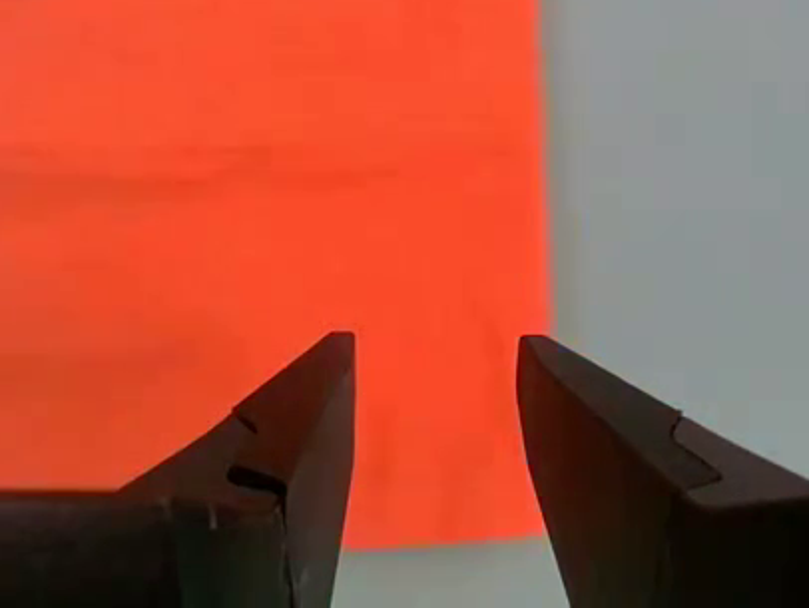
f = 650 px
> Tool tip moves 20 cm along its heading. Still short of the orange cloth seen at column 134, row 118 afterwards? Answer yes or no.
no
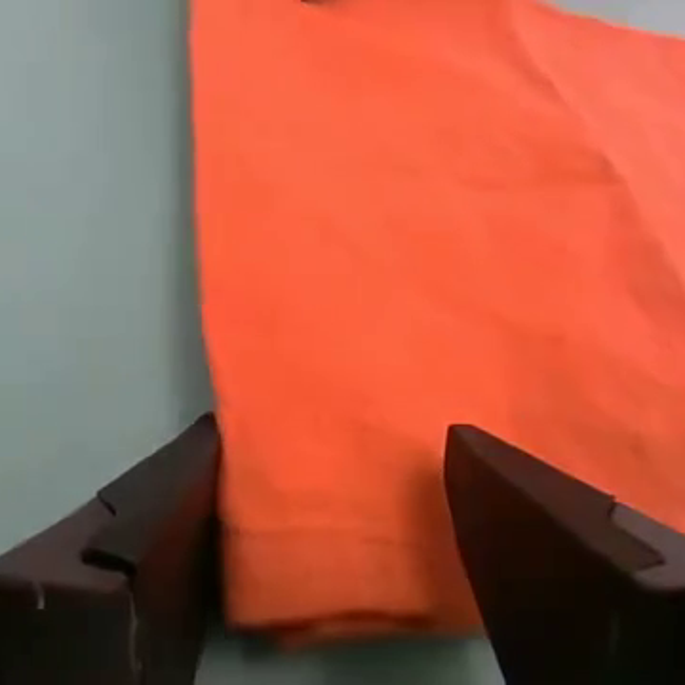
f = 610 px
> Tool tip moves 2 cm along its heading. Still short of the orange cloth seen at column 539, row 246 afterwards? Answer yes or no.
yes
